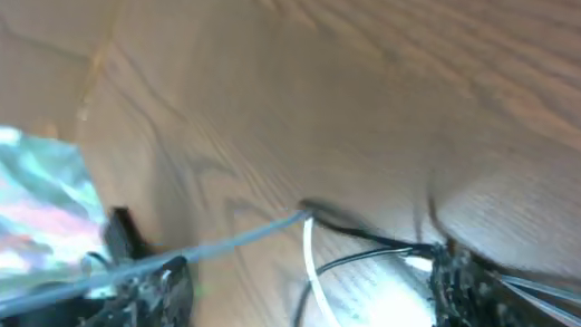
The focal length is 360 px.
The point at (x=428, y=180) has a depth from the camera of 26.2 cm.
The point at (x=350, y=222) has a depth from the camera of 30.5 cm.
The point at (x=387, y=307) has a depth from the camera of 27.3 cm.
The point at (x=487, y=294) has a depth from the camera of 7.3 cm.
The point at (x=76, y=19) has a depth from the camera of 75.1 cm.
The point at (x=87, y=47) has a depth from the camera of 79.1 cm.
